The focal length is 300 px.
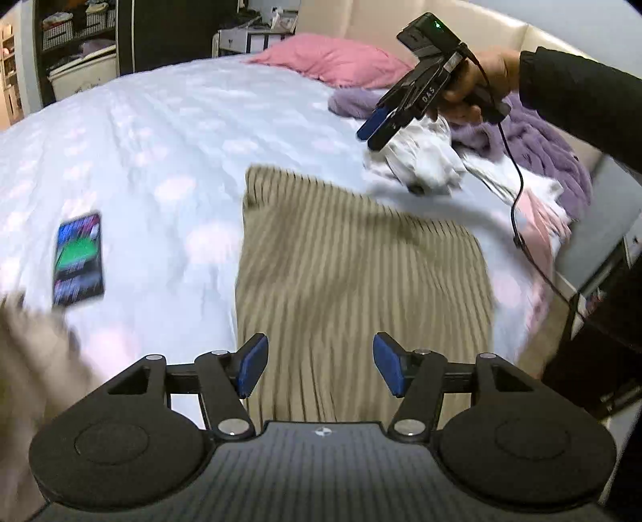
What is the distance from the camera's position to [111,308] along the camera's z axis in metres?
0.26

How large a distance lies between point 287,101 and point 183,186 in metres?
0.46

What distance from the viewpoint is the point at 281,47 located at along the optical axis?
107.2 cm

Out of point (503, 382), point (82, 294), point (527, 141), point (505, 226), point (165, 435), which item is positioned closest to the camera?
point (165, 435)

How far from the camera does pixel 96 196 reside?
14.77 inches

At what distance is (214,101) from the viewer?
26.70 inches

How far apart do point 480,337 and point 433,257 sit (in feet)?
0.41

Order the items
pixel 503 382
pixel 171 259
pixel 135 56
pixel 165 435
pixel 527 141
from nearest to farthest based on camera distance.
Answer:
pixel 165 435 → pixel 503 382 → pixel 171 259 → pixel 527 141 → pixel 135 56

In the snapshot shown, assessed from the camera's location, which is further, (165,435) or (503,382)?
(503,382)

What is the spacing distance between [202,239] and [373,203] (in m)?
0.24

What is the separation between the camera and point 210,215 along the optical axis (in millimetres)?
398

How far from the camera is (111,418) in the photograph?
0.05 m

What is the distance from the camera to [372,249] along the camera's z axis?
361 mm

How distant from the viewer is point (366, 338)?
282mm

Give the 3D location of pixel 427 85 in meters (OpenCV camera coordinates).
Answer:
(0.109, -0.192, 0.255)

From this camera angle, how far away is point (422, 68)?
0.27 m

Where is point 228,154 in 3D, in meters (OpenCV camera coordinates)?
(-0.173, -0.210, 0.499)

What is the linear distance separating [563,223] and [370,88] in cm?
78.8

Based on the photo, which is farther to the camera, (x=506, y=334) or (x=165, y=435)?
(x=506, y=334)

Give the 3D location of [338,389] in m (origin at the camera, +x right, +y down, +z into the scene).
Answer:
(0.013, 0.104, 0.247)

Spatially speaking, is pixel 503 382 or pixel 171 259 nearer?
pixel 503 382

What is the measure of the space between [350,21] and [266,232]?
147.9 cm

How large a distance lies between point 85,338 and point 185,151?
38.9 cm
